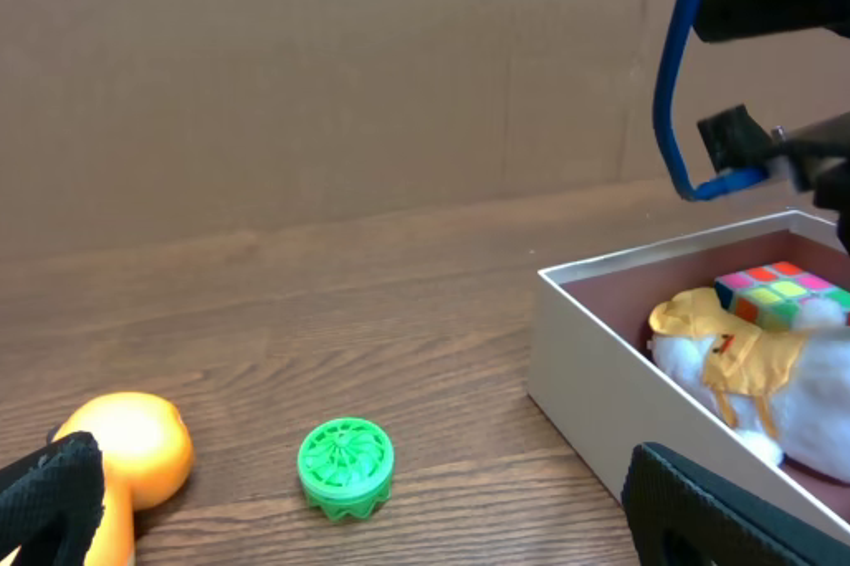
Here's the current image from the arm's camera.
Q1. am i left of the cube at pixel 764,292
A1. Yes.

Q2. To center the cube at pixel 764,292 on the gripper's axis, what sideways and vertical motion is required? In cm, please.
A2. To center the cube at pixel 764,292 on the tool axis, the gripper moves 24.1 cm to the right and 8.2 cm down.

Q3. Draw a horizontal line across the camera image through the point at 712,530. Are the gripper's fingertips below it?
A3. No.

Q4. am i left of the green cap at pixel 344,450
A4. No.

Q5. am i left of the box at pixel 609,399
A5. Yes.

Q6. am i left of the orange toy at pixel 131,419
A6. No.

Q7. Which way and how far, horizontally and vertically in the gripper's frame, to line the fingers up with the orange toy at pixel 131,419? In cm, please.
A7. Shift 12.0 cm to the left and 11.6 cm down.

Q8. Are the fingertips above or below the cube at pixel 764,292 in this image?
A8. The fingertips appear below the cube at pixel 764,292 in the image.

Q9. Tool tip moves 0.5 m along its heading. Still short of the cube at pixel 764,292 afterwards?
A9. No.

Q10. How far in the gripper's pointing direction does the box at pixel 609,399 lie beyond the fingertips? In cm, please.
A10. Something like 13.6 cm.

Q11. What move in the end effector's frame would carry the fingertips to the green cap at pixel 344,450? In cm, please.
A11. In gripper coordinates, the offset from the fingertips to the green cap at pixel 344,450 is 1.2 cm to the left, 13.9 cm down and 14.2 cm forward.

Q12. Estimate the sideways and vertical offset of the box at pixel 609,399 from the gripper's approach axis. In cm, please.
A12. Aligning the claw with the box at pixel 609,399 in the gripper frame takes 11.8 cm to the right and 10.0 cm down.

